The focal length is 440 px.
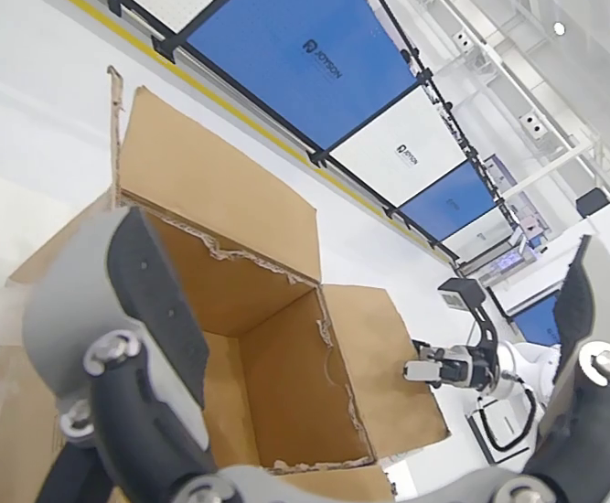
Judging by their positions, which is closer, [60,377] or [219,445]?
[60,377]

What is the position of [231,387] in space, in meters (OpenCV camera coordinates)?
(-0.095, 0.178, 0.602)

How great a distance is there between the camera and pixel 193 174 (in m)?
0.469

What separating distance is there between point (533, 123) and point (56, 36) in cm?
574.2

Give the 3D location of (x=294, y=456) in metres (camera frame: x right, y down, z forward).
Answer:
(-0.013, 0.251, 0.553)

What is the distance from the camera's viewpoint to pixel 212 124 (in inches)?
95.91

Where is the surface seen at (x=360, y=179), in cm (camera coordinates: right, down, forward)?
(48.5, -62.2, 372.6)

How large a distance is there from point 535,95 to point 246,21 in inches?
196.39

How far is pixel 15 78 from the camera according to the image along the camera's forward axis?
153.6cm

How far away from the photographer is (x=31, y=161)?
141.3cm

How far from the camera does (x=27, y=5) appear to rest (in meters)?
1.775

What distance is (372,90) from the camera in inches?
117.70

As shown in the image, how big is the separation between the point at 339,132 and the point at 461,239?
2.555 meters

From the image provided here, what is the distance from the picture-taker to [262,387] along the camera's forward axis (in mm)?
611

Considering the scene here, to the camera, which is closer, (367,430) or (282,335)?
(367,430)

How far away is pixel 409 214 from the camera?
14.218ft

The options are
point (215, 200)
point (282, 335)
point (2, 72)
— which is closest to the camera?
point (215, 200)

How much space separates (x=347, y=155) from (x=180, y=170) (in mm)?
3110

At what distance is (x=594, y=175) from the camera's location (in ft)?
17.851

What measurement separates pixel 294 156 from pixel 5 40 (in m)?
1.821

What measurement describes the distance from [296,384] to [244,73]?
244.7cm

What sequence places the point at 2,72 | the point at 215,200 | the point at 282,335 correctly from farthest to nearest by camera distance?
1. the point at 2,72
2. the point at 282,335
3. the point at 215,200
